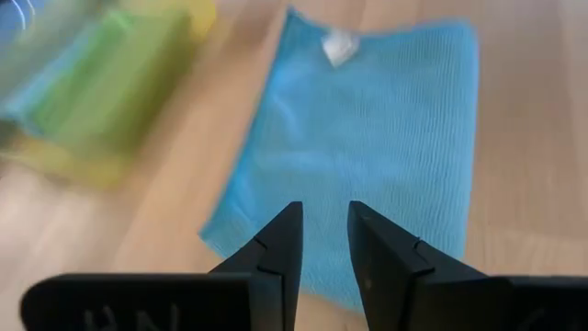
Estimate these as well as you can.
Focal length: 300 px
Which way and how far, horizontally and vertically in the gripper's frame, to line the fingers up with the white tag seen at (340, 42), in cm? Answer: right: 2.7, up: 7.0
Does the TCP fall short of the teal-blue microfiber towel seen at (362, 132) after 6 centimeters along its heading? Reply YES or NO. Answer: YES
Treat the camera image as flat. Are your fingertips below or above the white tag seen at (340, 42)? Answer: below
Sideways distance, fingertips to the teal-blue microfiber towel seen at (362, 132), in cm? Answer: right: 3.6
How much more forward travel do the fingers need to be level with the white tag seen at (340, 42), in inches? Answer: 7.0
